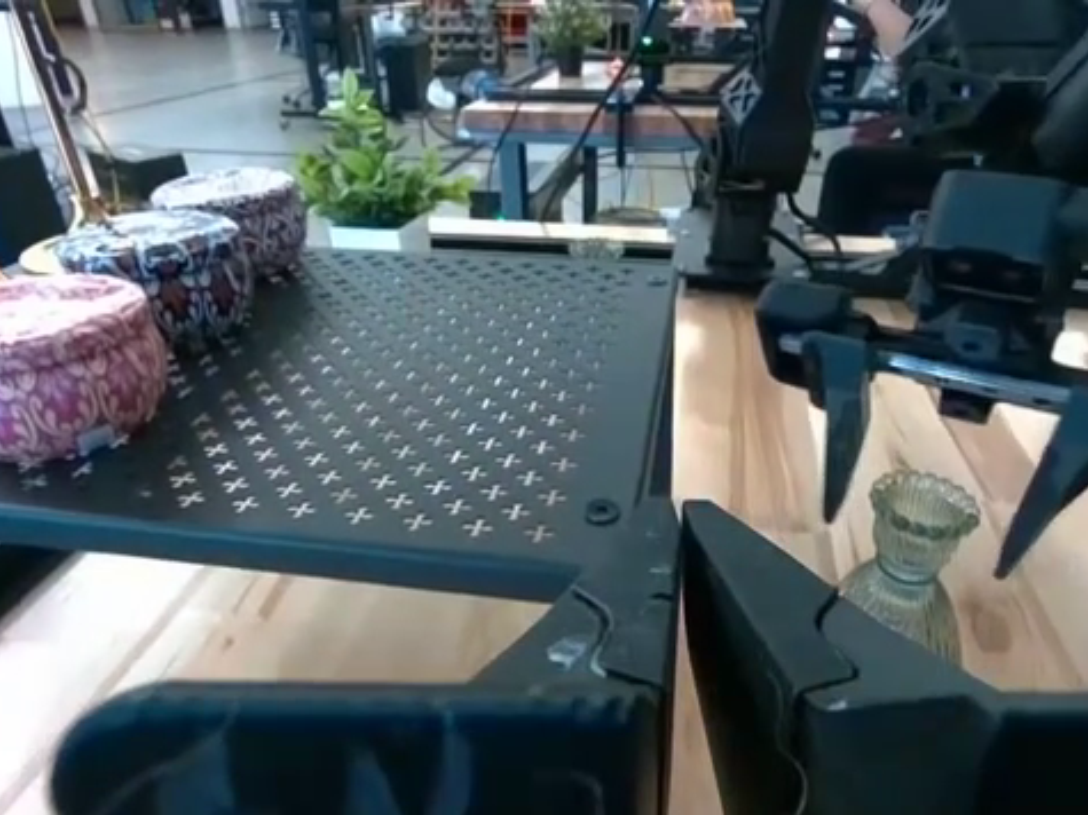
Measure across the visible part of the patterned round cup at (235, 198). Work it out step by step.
Real span ≈ 6.0 cm
Endpoints: (197, 174), (303, 242)
Span in pixels = √((303 − 197)² + (242 − 174)²) = 126 px
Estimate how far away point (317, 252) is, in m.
0.381
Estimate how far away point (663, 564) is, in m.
0.082
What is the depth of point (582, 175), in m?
2.594
